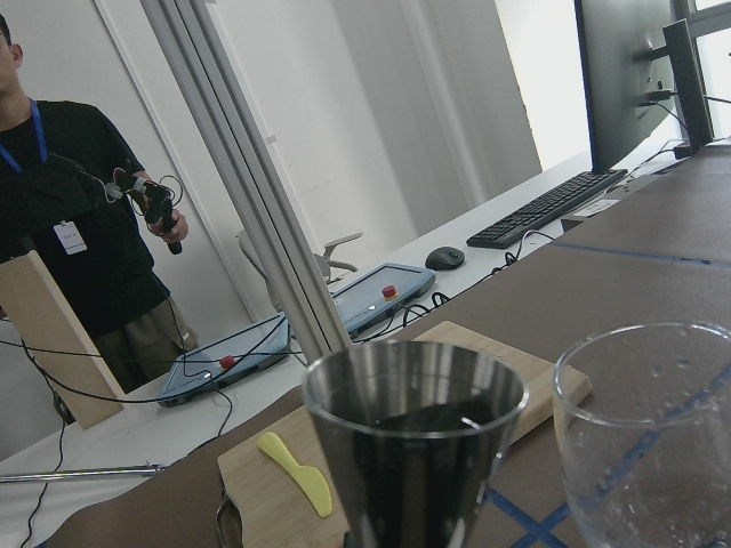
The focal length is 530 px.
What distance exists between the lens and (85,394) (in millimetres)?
1153

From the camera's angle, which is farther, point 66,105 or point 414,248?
point 66,105

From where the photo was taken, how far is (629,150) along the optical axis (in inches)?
41.15

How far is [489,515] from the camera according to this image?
0.404 m

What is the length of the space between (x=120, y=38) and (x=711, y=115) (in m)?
2.216

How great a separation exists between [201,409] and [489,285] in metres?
0.607

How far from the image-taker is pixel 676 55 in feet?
3.316

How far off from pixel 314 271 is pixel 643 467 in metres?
0.531

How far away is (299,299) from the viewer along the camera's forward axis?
66.9cm

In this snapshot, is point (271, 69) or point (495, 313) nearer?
point (495, 313)

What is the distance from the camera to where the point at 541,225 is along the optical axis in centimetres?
123.2

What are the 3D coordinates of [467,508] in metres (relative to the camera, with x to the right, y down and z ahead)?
(0.033, 0.075, 0.172)

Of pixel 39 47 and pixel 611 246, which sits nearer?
pixel 611 246

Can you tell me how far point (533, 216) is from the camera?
1273 mm

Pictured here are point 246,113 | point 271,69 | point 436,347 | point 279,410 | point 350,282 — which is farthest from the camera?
point 271,69

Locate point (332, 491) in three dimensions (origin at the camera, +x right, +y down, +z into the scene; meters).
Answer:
(-0.029, 0.190, 0.471)

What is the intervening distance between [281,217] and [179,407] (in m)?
0.619

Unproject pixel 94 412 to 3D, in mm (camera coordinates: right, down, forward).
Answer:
(-597, 298, 1165)

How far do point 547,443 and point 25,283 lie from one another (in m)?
1.073

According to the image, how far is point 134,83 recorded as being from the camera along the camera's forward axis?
229.5 cm

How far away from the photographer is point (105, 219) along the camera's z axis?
1.548m

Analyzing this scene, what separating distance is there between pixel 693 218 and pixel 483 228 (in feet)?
2.206

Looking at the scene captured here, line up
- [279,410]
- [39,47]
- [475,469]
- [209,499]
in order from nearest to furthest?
[475,469] < [209,499] < [279,410] < [39,47]
